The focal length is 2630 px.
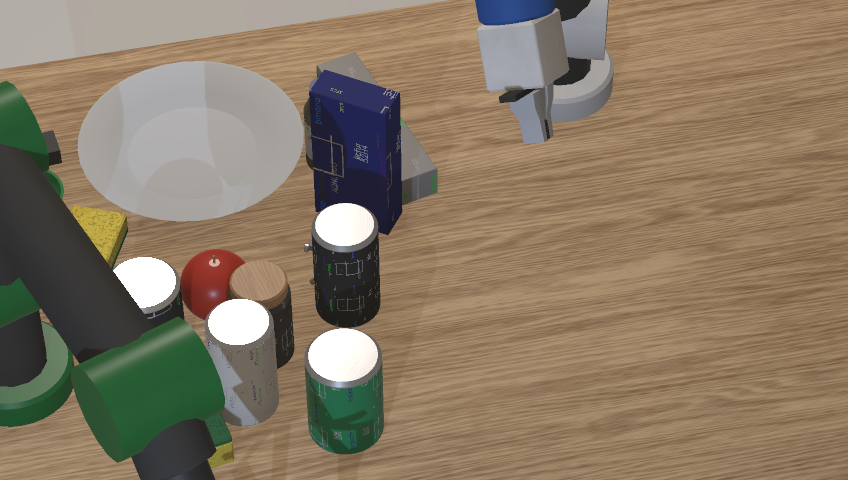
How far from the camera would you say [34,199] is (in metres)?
2.287

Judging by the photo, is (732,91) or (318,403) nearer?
(318,403)

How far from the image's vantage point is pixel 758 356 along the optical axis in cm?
263.3

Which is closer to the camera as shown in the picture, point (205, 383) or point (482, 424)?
point (205, 383)

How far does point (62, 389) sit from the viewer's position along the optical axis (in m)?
2.579

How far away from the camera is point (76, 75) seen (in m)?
2.914

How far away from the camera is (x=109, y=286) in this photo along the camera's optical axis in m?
2.244

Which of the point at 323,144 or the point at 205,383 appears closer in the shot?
the point at 205,383

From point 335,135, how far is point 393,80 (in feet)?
0.824

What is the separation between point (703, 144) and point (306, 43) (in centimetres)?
46.2

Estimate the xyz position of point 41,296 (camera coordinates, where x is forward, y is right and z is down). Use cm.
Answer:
(225.7, -32.8, 4.8)

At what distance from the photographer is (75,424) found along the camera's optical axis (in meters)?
2.580

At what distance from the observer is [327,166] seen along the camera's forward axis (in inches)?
106.71

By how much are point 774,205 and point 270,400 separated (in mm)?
592

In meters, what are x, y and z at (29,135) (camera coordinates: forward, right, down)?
(2.332, -0.349, -0.093)

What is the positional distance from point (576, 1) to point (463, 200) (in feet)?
0.789

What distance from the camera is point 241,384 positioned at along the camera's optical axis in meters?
2.525
